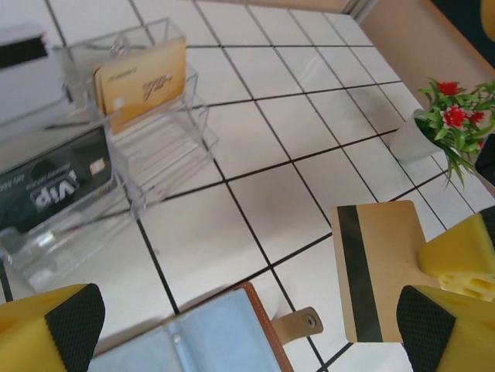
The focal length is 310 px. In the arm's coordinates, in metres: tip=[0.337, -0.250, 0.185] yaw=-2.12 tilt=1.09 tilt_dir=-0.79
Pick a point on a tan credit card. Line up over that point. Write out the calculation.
Tan credit card: pixel (138, 81)
Where the gripper would land: (155, 348)
Offset right in the picture ≈ -0.055 m
Offset up in the picture ≈ 0.176 m
Picture right, in the arm's axes = (cos(yaw), sin(yaw)) = (cos(-2.12), sin(-2.12)) = (-0.522, -0.853)
Picture up, in the arm's axes = (-sin(yaw), cos(yaw)) = (0.853, -0.522)
Move = offset right · picture right + offset up · picture up = -0.055 · (-0.522, -0.853) + 0.176 · (0.853, -0.522) = (0.179, -0.045) m
New position = tip + move = (0.337, -0.250) + (0.179, -0.045) = (0.516, -0.295) m
Distance to move = √(0.179² + (-0.045)²) = 0.185 m
Lined up already (within 0.02 m)? 0.185 ≥ 0.02, so no
